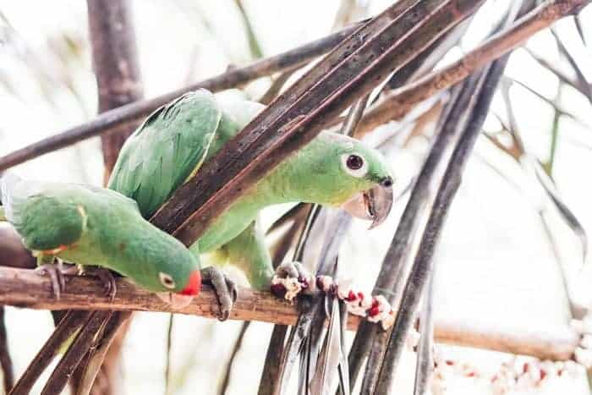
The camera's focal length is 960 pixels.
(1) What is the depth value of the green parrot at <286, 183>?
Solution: About 85.9 centimeters
